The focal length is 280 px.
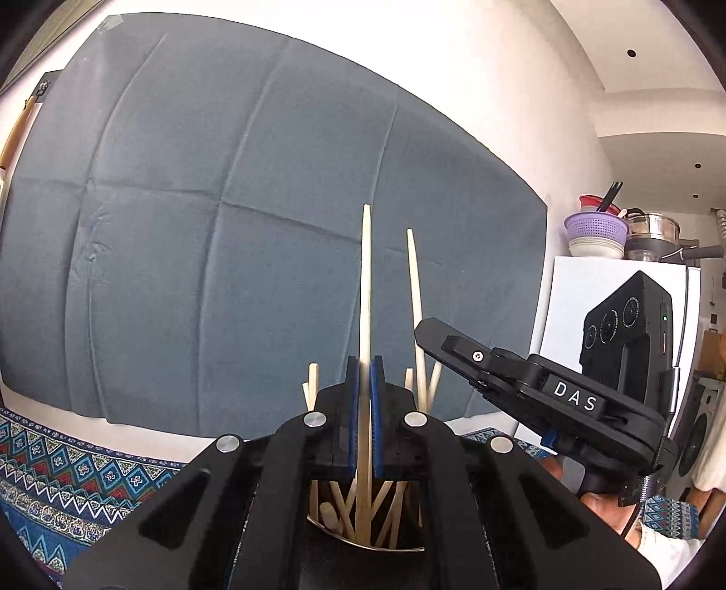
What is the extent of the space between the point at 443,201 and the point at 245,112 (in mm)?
349

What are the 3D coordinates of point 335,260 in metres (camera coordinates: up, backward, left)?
(0.046, -0.369, 0.036)

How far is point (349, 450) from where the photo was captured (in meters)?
0.07

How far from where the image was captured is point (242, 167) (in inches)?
11.58

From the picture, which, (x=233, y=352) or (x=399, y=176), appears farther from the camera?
(x=399, y=176)

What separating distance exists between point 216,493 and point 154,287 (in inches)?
11.78

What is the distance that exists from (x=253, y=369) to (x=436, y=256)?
1.102ft

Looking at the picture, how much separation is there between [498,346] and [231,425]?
0.57 m

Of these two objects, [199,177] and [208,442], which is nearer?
[199,177]

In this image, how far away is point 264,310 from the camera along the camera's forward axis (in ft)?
1.08

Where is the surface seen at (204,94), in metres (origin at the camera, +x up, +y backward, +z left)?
(0.262, -0.250, 0.205)

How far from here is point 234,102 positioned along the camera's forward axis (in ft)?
0.90

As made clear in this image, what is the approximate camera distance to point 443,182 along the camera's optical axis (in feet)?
1.49

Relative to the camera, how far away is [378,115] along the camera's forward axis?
1.240 feet

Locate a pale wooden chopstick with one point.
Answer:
(366,290)

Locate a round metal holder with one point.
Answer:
[363, 569]

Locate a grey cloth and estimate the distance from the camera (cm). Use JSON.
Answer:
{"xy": [227, 204], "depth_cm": 29.1}

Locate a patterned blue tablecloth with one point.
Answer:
(54, 472)

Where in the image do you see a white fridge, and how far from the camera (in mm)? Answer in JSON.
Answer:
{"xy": [571, 300], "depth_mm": 654}

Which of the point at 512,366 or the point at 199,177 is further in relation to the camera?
the point at 199,177

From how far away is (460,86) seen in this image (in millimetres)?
465

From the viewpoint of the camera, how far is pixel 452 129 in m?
0.46
